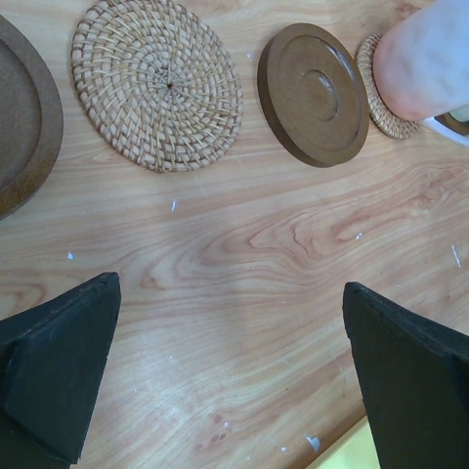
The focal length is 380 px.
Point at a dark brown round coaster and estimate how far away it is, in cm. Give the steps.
Location: (311, 88)
Edge pixels: (280, 31), (345, 161)
Apparent span = √((345 - 280)² + (161 - 31)²) = 145 px
Real span ≈ 10.7 cm
Depth = focal length × real span / apparent span = 380 × 10.7 / 145 = 28.0 cm
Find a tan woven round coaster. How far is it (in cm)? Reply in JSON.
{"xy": [157, 82], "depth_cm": 22.0}
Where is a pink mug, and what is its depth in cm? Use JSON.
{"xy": [458, 53], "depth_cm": 27.2}
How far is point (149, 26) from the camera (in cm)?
22.0
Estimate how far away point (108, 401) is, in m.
0.193
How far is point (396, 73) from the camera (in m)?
0.315
